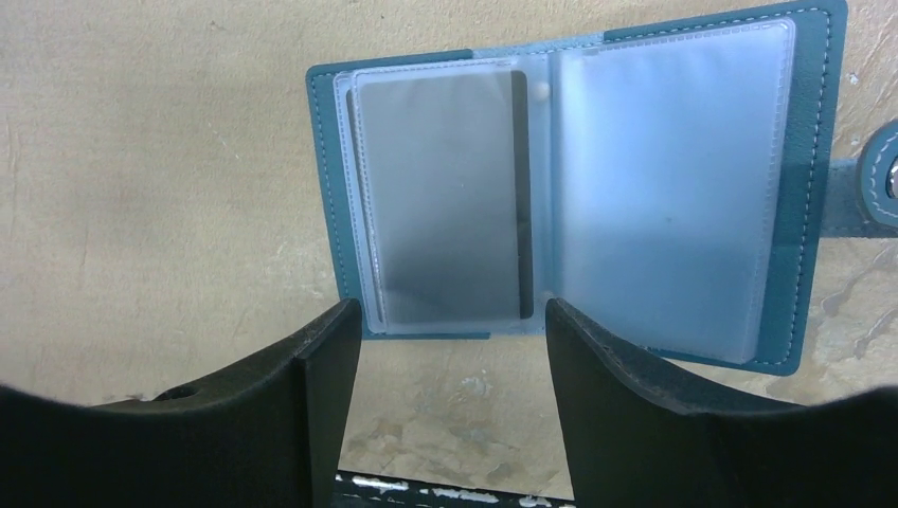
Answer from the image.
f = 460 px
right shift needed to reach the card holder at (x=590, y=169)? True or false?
true
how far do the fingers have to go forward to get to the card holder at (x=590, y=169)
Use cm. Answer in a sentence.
Only counting the approach direction, the card holder at (x=590, y=169) is forward of the fingertip plane by 3.5 centimeters.
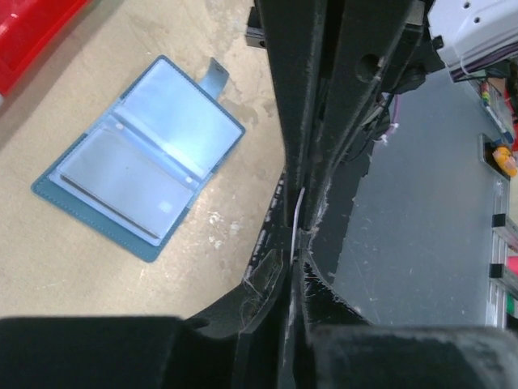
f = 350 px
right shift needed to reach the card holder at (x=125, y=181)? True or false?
false
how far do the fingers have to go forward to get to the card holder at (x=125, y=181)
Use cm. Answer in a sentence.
Only counting the approach direction, the card holder at (x=125, y=181) is forward of the fingertip plane by 11.9 centimeters.
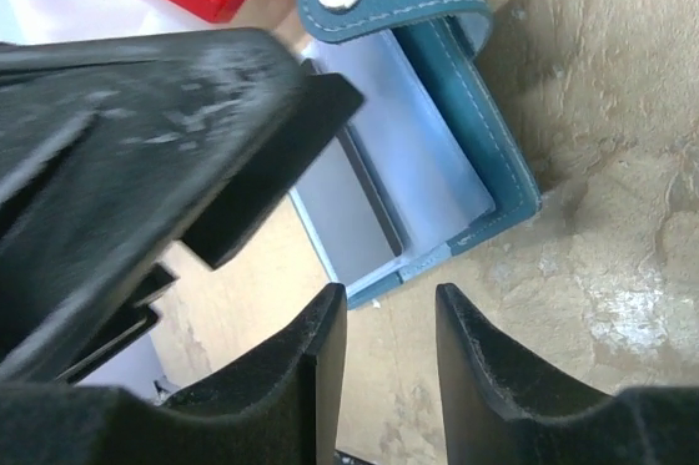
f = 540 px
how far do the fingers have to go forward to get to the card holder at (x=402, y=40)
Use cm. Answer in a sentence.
Only counting the approach direction, the card holder at (x=402, y=40) is forward of the fingertip plane by 5.0 centimeters.
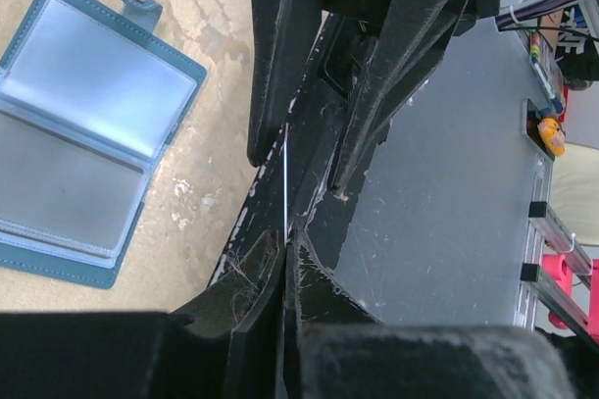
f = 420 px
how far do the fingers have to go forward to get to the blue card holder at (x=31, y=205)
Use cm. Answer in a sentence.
Only counting the approach direction, the blue card holder at (x=31, y=205) is forward of the fingertip plane by 5.8 centimeters.
